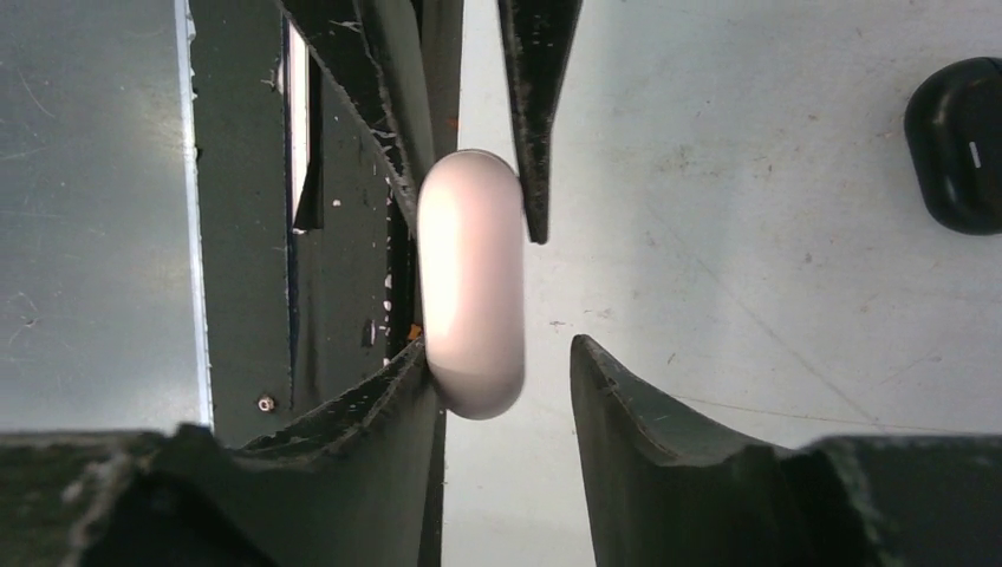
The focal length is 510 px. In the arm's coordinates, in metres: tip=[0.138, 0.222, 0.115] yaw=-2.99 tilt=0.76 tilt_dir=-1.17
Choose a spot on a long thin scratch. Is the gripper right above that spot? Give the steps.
Long thin scratch: pixel (43, 106)
Where the gripper would land: (502, 345)
Gap right in the image ≈ -0.309 m
Gap up in the image ≈ 0.104 m
Image right, in the arm's axes = (cos(yaw), sin(yaw)) = (cos(-2.99), sin(-2.99)) = (-0.989, -0.151)
Image up, in the arm's axes = (-sin(yaw), cos(yaw)) = (0.151, -0.989)
Move = gap right · image right + gap up · image up = -0.309 · (-0.989, -0.151) + 0.104 · (0.151, -0.989) = (0.321, -0.056) m
Target = tip + move = (0.138, 0.222) + (0.321, -0.056) = (0.459, 0.166) m
Length of the move = √(0.321² + (-0.056)²) = 0.326 m
Lined up (within 0.02 m)? 0.326 ≥ 0.02, so no
